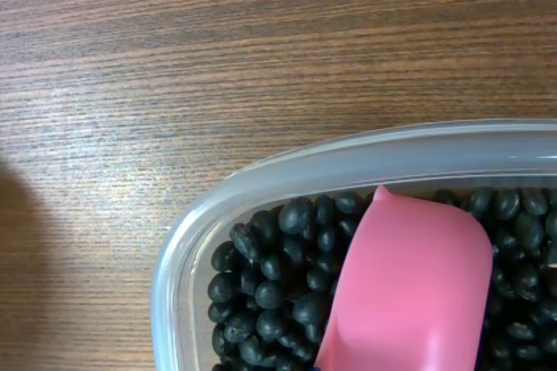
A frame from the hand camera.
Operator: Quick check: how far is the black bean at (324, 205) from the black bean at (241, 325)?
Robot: 48 millimeters
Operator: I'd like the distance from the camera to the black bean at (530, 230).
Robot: 131 millimeters
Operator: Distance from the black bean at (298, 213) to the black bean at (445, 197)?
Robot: 49 millimeters
